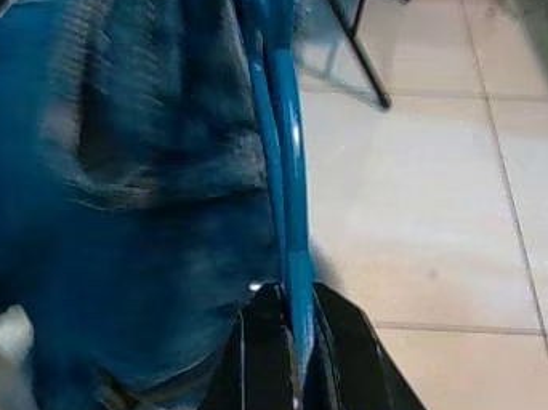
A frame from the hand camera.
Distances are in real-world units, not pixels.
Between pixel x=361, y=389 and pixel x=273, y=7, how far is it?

Roughly 59 millimeters.

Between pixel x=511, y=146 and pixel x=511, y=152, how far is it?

Roughly 15 millimeters.

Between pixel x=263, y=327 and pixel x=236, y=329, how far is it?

Roughly 4 millimeters.

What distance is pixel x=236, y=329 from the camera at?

Roughly 87 millimeters.

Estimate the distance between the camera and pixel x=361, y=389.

Roughly 79 millimeters.

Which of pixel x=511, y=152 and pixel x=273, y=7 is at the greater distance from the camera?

Pixel x=511, y=152.

